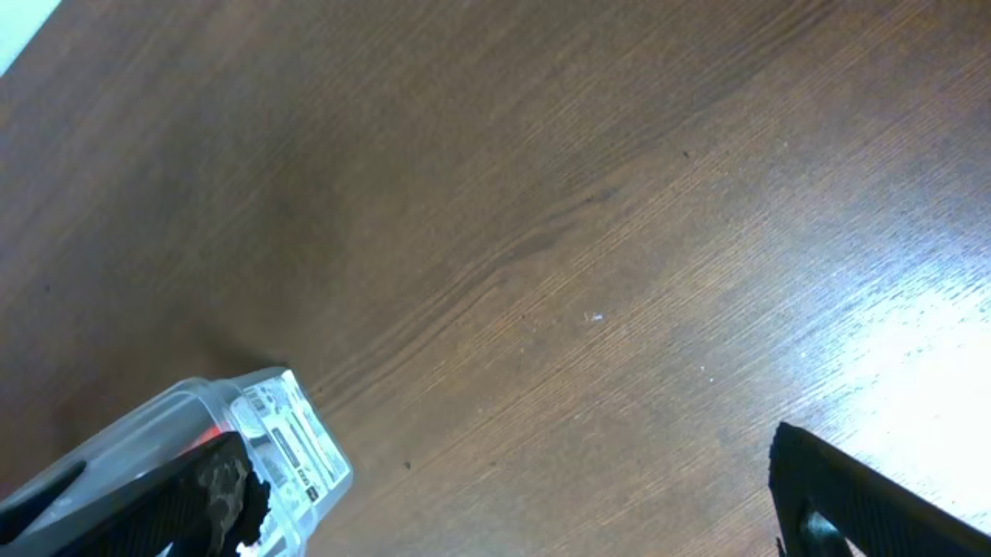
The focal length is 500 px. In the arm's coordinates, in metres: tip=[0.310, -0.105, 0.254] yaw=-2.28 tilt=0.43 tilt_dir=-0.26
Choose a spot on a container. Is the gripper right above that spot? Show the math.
Container: at (256, 404)
Spot straight below the gripper: (564, 310)
Gap right in the image ~ -0.200 m
Gap up in the image ~ -0.063 m
Image right, in the arm's axes = (cos(yaw), sin(yaw)) = (cos(-2.28), sin(-2.28)) = (-0.651, -0.759)
Image up, in the arm's axes = (-sin(yaw), cos(yaw)) = (0.759, -0.651)
Move = gap right * image right + gap up * image up = -0.200 * (-0.651, -0.759) + (-0.063) * (0.759, -0.651) = (0.082, 0.193) m
New position = tip + move = (0.310, -0.105) + (0.082, 0.193) = (0.392, 0.088) m
Length of the move = sqrt(0.082**2 + 0.193**2) = 0.210 m
Lined up (within 0.02 m)? 0.210 >= 0.02, so no
